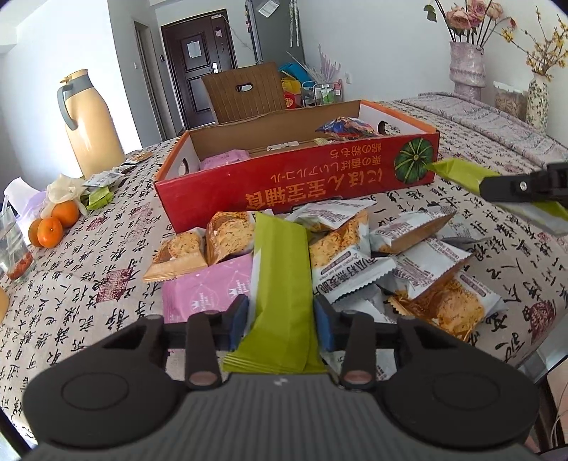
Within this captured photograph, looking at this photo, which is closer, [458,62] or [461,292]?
[461,292]

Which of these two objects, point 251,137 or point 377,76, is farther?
point 377,76

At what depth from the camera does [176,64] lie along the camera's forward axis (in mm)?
3745

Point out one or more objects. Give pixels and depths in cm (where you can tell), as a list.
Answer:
- glass [12, 248]
- pink packet [224, 159]
- green snack packet [282, 280]: 15.4 cm
- yellow thermos [91, 121]: 51.0 cm
- red cardboard box [302, 174]: 26.6 cm

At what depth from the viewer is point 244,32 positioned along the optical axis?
142.38 inches

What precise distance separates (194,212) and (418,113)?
25.90 inches

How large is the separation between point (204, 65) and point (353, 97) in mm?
3438

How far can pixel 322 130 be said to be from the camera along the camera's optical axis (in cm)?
38.3

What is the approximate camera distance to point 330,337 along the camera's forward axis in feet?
0.32

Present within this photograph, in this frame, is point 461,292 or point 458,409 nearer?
point 458,409

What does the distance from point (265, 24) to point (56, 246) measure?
317.1cm

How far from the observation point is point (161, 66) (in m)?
3.42

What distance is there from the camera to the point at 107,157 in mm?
579

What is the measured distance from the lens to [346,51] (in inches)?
64.54

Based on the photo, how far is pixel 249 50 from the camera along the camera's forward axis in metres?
3.84

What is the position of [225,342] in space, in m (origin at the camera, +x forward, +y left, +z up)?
(0.096, 0.022, -0.041)

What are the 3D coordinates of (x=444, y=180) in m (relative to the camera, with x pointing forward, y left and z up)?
(0.304, -0.219, 0.075)

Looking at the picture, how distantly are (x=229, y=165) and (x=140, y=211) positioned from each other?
0.661 ft
